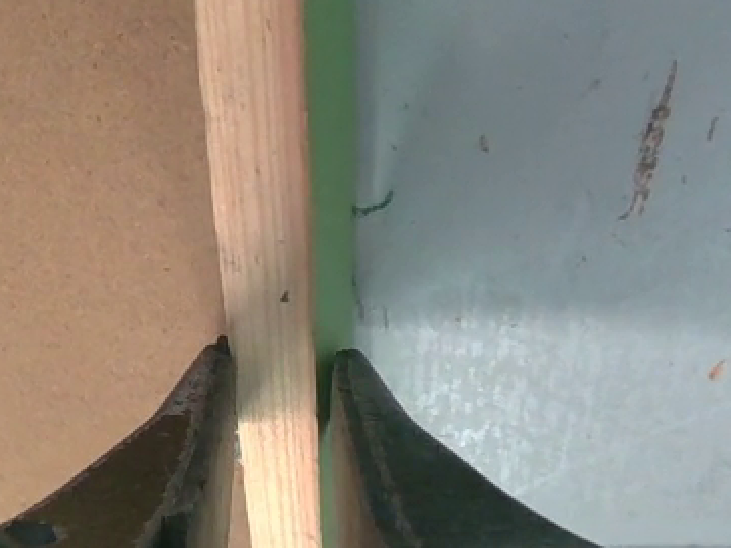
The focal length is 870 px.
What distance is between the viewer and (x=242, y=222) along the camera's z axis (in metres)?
0.140

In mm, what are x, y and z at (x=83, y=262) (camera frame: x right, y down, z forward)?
(-58, -2, 172)

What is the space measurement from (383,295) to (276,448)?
38mm

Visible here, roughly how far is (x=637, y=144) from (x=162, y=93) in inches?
2.99

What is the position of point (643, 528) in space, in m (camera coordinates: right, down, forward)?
(0.051, 0.047, 0.167)

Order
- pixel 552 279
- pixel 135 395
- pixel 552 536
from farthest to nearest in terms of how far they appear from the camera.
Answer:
1. pixel 135 395
2. pixel 552 279
3. pixel 552 536

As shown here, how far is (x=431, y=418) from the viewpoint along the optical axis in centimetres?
16.7

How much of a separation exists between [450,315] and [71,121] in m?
0.076

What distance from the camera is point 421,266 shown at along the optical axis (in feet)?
0.485

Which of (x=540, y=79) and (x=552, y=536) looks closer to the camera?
(x=552, y=536)

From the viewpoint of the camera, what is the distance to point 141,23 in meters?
0.138

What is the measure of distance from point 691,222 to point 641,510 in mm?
62

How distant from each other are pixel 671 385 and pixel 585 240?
30 millimetres

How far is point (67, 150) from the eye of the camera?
6.17 inches

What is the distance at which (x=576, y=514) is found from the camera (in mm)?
170

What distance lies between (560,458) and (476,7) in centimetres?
8.5

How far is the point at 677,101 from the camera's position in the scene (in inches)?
4.72

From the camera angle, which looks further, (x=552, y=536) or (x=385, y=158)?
(x=385, y=158)

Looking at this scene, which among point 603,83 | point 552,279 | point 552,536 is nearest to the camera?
point 552,536

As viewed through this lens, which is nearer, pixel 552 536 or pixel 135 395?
pixel 552 536

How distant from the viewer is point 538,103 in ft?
0.412

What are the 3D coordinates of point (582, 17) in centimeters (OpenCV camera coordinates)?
(2.8, -3.4, 11.7)

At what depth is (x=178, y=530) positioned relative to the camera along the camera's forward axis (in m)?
0.074
